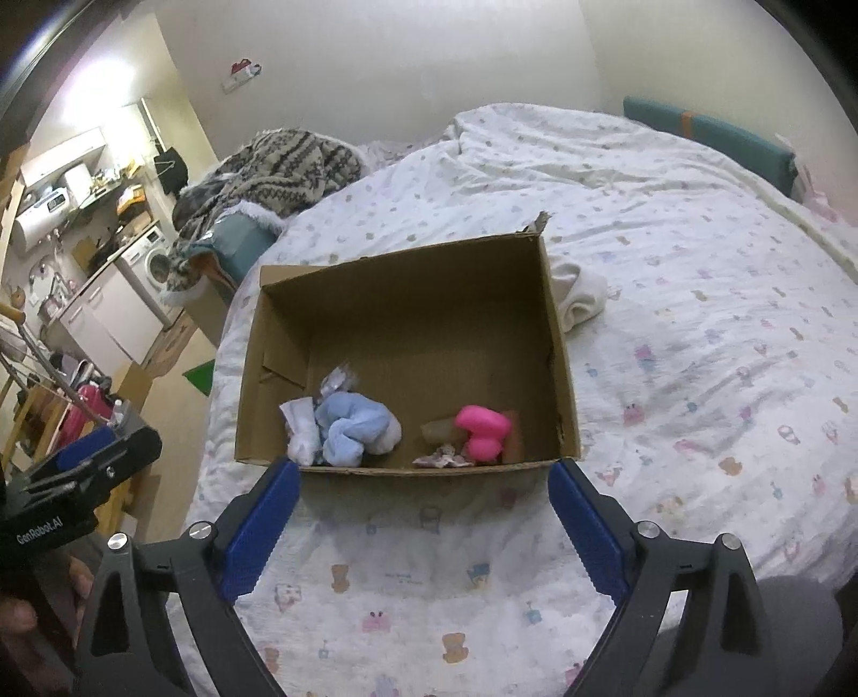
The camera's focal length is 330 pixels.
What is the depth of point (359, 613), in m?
0.22
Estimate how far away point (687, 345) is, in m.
0.29
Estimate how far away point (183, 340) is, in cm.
193.6
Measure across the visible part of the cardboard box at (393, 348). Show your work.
Actual size ≈ 20.8 cm
Edges: (381, 256), (410, 475)
Size in the image = √((410 − 381)² + (475 − 256)²) = 221 px
